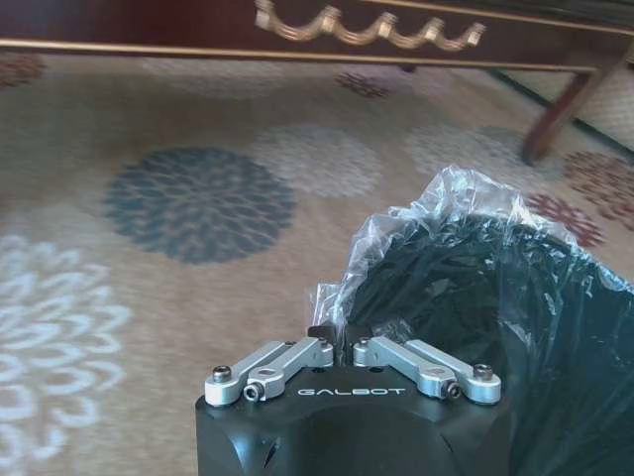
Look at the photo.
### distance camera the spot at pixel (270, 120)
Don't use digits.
One hundred eight centimetres

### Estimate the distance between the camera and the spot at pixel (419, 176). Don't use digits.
One hundred four centimetres

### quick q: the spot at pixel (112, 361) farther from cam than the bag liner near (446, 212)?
Yes

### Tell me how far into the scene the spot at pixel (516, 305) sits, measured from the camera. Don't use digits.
Twenty-six centimetres

